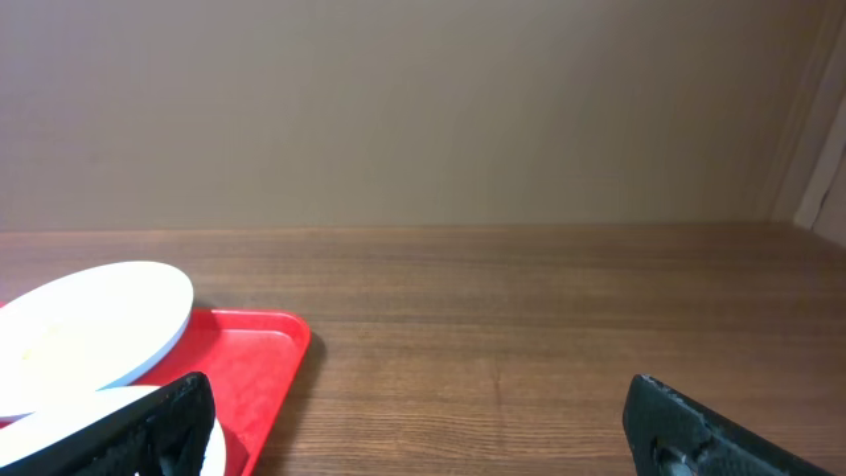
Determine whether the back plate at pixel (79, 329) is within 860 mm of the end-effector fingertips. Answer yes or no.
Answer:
Yes
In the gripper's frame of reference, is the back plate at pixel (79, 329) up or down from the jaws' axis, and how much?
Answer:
Down by 175 mm
